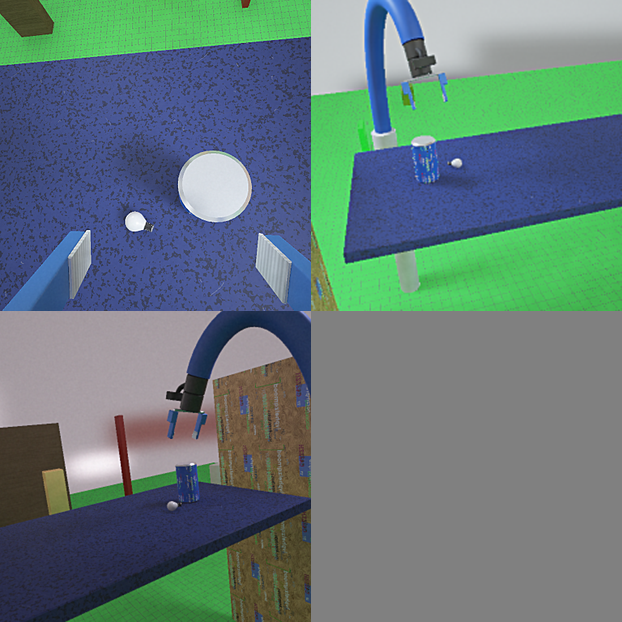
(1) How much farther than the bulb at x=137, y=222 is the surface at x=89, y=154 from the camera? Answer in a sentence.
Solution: The additional distance from the camera to the surface at x=89, y=154, beyond the bulb at x=137, y=222, is 63 mm.
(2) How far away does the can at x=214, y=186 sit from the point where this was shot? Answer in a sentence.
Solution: From where the picture was taken, the can at x=214, y=186 is about 182 mm away.
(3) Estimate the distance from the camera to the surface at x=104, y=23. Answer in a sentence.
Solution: Relative to the camera, the surface at x=104, y=23 sits at a depth of 1440 mm.
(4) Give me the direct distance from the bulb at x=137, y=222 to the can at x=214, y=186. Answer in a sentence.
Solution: As the crow flies, the bulb at x=137, y=222 to the can at x=214, y=186 is 137 mm.
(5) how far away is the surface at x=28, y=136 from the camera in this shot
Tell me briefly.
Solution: The depth of the surface at x=28, y=136 is 362 mm.
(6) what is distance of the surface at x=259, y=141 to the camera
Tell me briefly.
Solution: The depth at the surface at x=259, y=141 is 309 mm.
